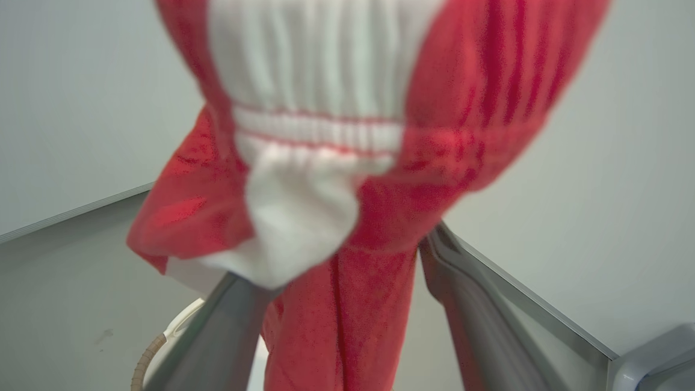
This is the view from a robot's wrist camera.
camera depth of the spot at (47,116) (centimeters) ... 40.8
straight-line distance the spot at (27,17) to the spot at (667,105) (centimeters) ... 86.7
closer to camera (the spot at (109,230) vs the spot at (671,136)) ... spot at (671,136)
